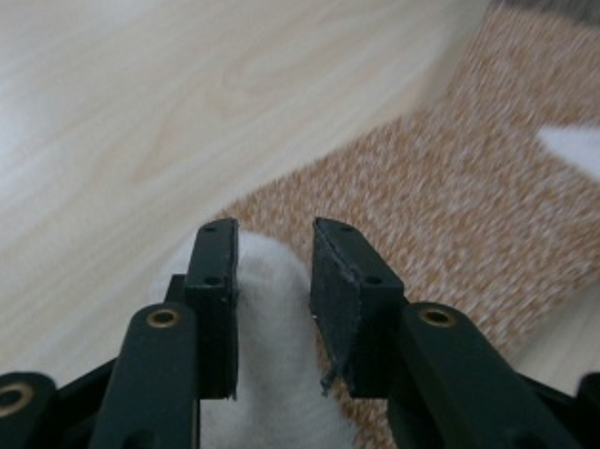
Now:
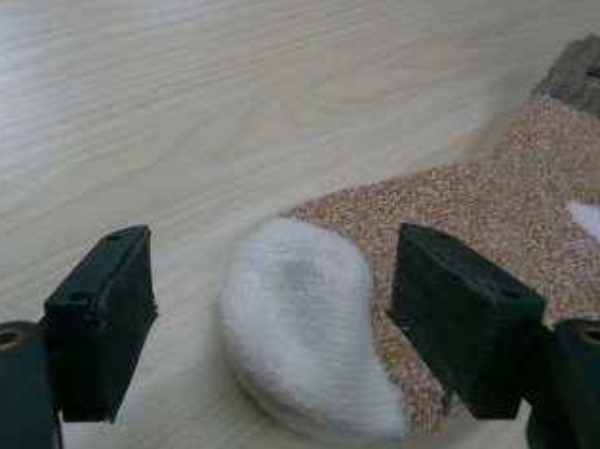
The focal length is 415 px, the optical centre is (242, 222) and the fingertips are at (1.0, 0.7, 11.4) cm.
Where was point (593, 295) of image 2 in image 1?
[579, 241]
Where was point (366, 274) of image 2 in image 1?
[295, 270]
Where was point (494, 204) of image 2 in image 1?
[449, 156]
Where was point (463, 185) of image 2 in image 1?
[410, 142]
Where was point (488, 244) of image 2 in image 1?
[447, 207]
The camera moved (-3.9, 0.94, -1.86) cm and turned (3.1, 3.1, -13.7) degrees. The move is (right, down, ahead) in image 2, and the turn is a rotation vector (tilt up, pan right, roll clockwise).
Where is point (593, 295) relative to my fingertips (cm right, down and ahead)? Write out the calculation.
In image 1: (579, 241)
Lens distortion: small
Without the rotation = (579, 241) rotated by (-3.1, -3.1, 13.7) degrees = (530, 336)
Shift in x = 530 - 593 = -63 px
Pixels from centre = 530 - 242 = 288 px
Depth = (focal length * move right - pixels from centre * move ahead) / shift = (415 * (-3.9) - 288 * (-1.86)) / (-63) = (-1618.5 - (-535.68)) / (-63) = -1082.82 / (-63) = 17.2 cm
Right of the camera = (x - centre x) * depth / focal length = (593 - 242) * 17.2 / 415 = 14.5 cm
Down from the camera = (y - centre y) * depth / focal length = (295 - 222) * 17.2 / 415 = 3.0 cm
From the fingertips = (right, down, depth) - fingertips = (14.5, 3.0, 17.2) - (1.0, 0.7, 11.4) = (13.5, 2.3, 5.8) cm
Between the fingers? no
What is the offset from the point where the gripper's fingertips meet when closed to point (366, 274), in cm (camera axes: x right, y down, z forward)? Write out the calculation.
In image 1: (295, 270)
Lens distortion: small
Without the rotation = (295, 270) rotated by (-3.1, -3.1, 13.7) degrees = (257, 301)
Shift in x = 257 - 366 = -109 px
Pixels from centre = 257 - 242 = 15 px
Depth = (focal length * move right - pixels from centre * move ahead) / shift = (415 * (-3.9) - 15 * (-1.86)) / (-109) = (-1618.5 - (-27.9)) / (-109) = -1590.6 / (-109) = 14.6 cm
Right of the camera = (x - centre x) * depth / focal length = (366 - 242) * 14.6 / 415 = 4.4 cm
Down from the camera = (y - centre y) * depth / focal length = (274 - 222) * 14.6 / 415 = 1.8 cm
From the fingertips = (right, down, depth) - fingertips = (4.4, 1.8, 14.6) - (1.0, 0.7, 11.4) = (3.4, 1.1, 3.2) cm
Between the fingers? no
